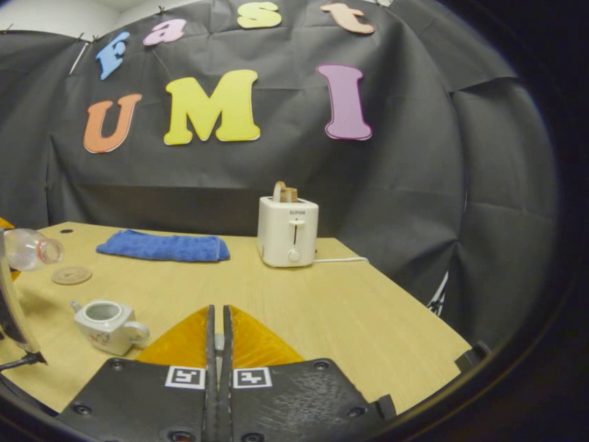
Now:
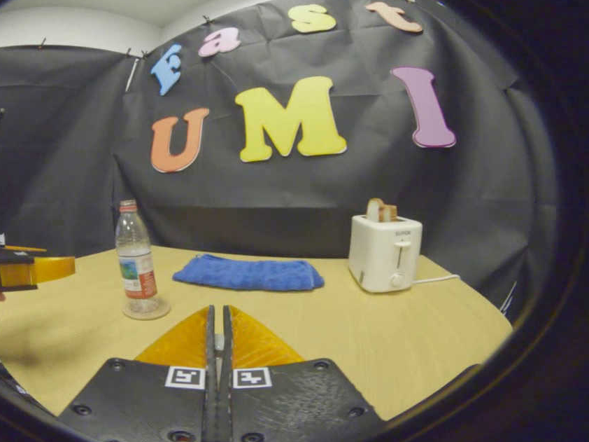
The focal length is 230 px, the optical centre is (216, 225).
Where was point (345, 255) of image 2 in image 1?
[254, 233]
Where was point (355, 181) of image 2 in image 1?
[266, 166]
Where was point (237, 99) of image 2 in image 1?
[168, 87]
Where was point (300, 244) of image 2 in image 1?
[213, 221]
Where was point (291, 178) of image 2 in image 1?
[208, 161]
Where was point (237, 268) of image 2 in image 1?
[153, 241]
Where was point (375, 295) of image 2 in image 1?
[276, 270]
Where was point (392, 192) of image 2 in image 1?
[300, 178]
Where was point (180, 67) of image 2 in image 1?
[123, 54]
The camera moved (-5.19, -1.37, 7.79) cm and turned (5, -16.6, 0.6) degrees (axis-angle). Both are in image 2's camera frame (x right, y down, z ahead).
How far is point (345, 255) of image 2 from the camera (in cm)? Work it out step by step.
In image 1: (254, 233)
Lens distortion: too large to triangulate
Estimated depth: about 66.6 cm
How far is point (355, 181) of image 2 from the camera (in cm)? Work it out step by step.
In image 1: (266, 166)
Lens distortion: too large to triangulate
Estimated depth: about 59.9 cm
